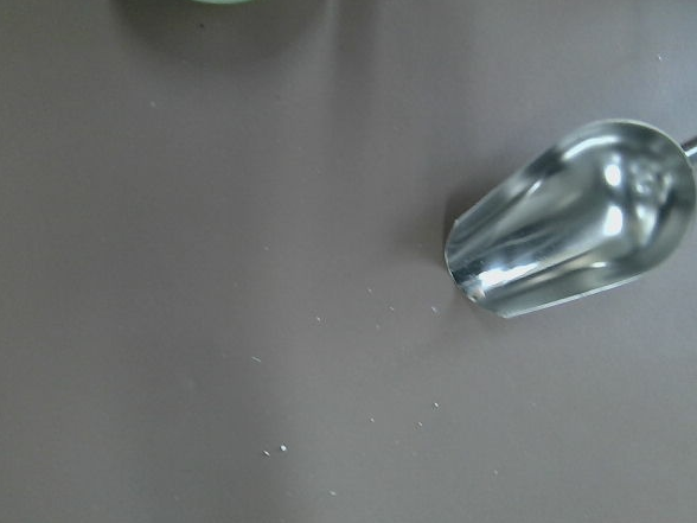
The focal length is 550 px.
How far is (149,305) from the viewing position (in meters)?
0.348

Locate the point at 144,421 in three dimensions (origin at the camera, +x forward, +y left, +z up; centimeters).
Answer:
(35.0, 12.9, -10.1)

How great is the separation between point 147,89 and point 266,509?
278 millimetres

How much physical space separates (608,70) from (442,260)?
0.167 meters

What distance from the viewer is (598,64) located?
35.9cm

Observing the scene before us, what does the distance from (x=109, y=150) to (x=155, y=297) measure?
0.315 feet

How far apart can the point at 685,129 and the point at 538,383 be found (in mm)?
197

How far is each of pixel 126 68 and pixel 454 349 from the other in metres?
0.275

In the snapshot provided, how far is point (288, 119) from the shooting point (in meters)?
0.350

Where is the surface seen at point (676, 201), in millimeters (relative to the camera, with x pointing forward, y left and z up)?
(324, -196, 36)

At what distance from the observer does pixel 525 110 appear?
358mm

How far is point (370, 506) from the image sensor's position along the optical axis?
0.359 metres

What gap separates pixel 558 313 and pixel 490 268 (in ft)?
0.207

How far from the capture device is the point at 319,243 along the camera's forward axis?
1.157 ft

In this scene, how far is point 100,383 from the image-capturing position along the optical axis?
1.140ft

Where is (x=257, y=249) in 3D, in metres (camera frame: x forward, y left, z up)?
(0.351, 0.058, 0.008)

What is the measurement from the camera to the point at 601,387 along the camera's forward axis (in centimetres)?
36.5

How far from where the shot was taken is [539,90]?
0.358m
